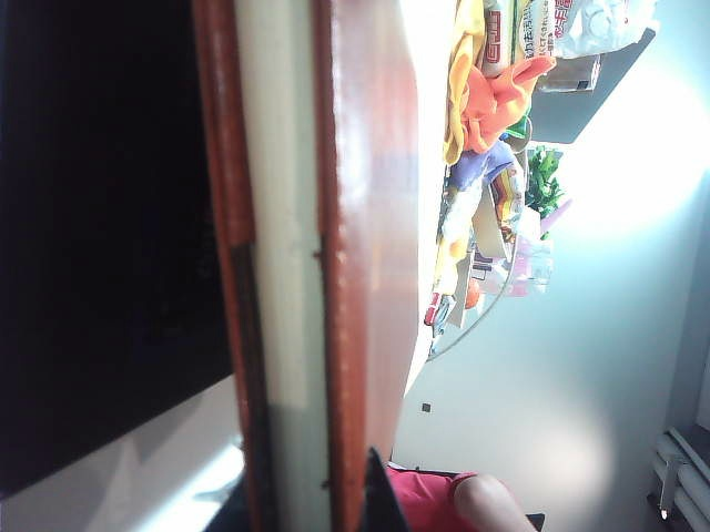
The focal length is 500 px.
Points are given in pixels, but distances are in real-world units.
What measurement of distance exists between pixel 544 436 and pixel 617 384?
0.853 metres

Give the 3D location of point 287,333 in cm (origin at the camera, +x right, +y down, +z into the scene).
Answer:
(-1.0, 0.9, 6.8)

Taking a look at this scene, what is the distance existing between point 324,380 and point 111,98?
65 mm

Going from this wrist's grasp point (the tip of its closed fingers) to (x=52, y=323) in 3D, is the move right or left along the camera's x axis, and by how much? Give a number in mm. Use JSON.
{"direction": "left", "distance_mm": 45}

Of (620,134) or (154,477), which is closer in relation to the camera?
(154,477)

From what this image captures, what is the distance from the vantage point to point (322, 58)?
0.061 metres

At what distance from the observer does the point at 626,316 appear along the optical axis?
468.5 cm

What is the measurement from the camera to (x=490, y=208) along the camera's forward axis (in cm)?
93.1

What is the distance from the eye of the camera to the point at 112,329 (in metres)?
0.102

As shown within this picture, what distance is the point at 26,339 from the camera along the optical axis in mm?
83

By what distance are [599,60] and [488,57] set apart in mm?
259

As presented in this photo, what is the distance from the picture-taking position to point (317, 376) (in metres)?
0.070

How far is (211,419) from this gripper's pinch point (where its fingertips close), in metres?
0.115

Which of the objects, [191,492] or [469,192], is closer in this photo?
[191,492]

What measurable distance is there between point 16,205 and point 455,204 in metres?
0.812

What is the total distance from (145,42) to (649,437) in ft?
18.911

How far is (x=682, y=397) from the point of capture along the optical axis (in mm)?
4788

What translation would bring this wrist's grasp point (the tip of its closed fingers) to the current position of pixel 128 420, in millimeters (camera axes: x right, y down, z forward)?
(-43, -4, 17)

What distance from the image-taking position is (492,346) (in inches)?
189.88

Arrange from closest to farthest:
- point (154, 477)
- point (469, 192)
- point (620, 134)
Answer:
point (154, 477) < point (469, 192) < point (620, 134)

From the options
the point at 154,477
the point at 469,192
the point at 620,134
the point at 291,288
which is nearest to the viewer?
the point at 291,288

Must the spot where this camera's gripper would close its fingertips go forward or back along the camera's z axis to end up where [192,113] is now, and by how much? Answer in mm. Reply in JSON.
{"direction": "forward", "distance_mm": 21}

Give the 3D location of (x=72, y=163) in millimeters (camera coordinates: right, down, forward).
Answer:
(-50, -18, 86)

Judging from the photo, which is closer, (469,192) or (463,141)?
(463,141)

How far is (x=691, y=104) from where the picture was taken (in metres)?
4.360

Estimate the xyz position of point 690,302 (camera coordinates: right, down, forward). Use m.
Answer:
(3.000, 0.319, 4.658)

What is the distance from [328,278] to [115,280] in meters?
0.055
